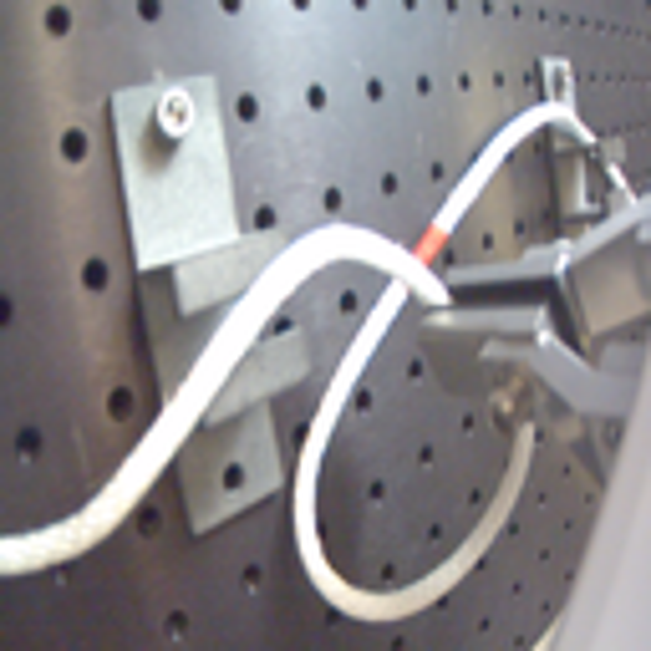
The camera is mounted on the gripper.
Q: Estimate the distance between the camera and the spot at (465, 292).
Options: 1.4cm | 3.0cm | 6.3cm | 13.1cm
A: 13.1cm
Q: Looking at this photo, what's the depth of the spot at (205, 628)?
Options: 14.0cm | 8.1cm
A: 14.0cm
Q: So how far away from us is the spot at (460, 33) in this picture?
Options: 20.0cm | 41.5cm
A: 20.0cm
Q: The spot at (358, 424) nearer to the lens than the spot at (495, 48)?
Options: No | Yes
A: Yes
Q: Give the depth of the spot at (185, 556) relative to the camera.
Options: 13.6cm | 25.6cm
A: 13.6cm
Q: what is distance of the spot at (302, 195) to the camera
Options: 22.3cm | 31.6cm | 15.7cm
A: 15.7cm
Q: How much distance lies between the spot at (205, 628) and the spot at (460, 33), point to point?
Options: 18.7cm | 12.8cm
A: 18.7cm
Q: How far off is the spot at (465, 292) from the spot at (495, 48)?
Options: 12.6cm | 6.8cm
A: 12.6cm
